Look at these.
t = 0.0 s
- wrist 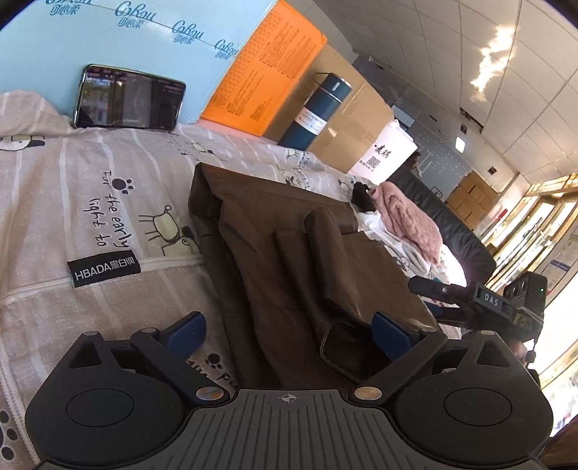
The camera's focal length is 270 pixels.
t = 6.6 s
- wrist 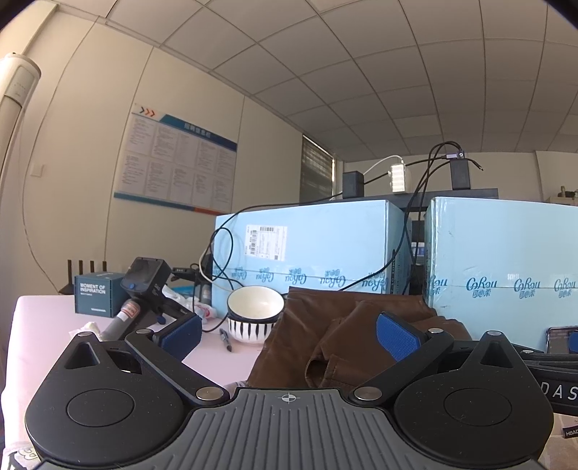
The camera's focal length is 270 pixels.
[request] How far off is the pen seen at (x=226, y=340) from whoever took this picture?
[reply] about 476 mm
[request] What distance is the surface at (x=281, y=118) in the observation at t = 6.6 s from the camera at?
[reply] about 3125 mm
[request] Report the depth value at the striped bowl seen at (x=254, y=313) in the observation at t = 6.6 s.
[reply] about 517 mm
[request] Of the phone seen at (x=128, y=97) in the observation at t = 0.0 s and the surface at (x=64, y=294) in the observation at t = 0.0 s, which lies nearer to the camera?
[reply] the surface at (x=64, y=294) in the observation at t = 0.0 s
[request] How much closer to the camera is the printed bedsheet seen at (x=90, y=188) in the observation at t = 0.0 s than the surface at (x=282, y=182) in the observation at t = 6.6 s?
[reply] 3027 mm
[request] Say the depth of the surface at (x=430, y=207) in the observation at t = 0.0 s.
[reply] about 1777 mm
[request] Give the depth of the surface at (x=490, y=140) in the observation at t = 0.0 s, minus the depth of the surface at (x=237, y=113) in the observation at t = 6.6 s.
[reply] 1190 mm
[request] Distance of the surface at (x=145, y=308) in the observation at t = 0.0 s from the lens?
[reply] about 131 mm
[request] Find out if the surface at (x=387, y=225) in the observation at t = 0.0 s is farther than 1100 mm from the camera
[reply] nope
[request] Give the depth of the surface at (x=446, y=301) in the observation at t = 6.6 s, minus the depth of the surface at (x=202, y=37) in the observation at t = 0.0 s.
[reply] 93 mm
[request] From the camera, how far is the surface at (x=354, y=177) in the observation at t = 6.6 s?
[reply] about 574 mm
